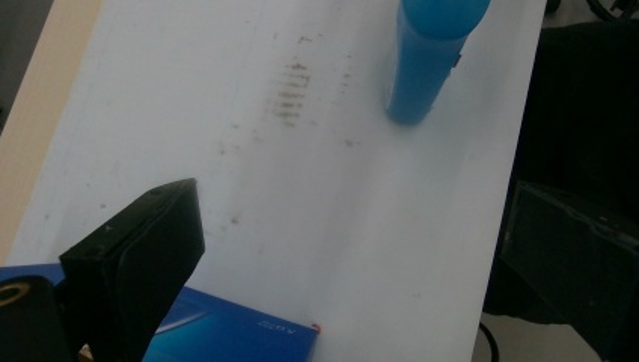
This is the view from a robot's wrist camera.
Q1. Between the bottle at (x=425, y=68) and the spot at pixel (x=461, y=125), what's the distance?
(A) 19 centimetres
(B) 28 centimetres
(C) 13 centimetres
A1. C

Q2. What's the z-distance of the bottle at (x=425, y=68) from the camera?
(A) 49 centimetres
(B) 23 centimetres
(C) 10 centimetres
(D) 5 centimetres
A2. B

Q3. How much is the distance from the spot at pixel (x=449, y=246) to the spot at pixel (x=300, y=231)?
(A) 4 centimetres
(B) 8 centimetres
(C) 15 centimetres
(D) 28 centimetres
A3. C

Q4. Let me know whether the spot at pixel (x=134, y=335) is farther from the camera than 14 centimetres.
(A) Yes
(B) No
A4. B

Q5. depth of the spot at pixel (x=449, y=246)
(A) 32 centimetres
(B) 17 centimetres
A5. A

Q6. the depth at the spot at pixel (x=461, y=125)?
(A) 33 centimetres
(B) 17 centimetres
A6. A

